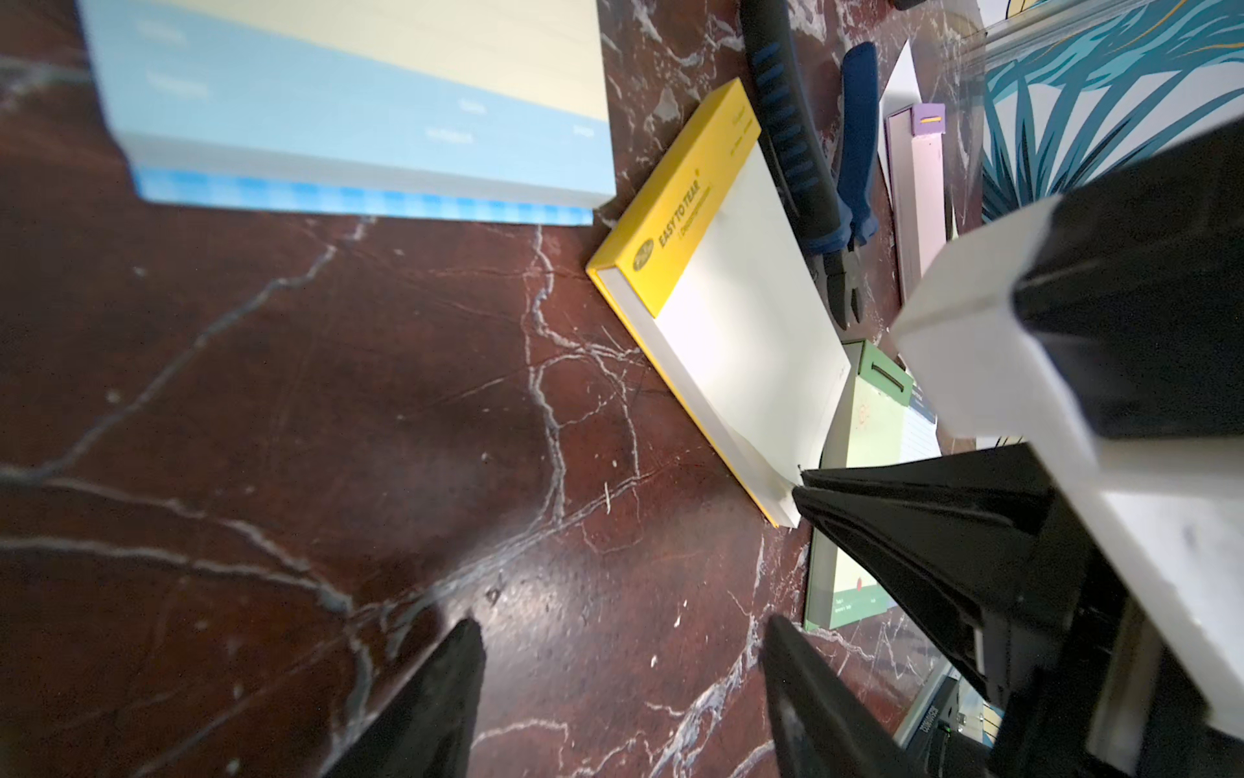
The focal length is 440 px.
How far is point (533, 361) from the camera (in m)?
0.117
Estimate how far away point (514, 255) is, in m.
0.113
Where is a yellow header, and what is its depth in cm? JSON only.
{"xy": [654, 238], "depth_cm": 13.0}
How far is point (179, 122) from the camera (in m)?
0.061
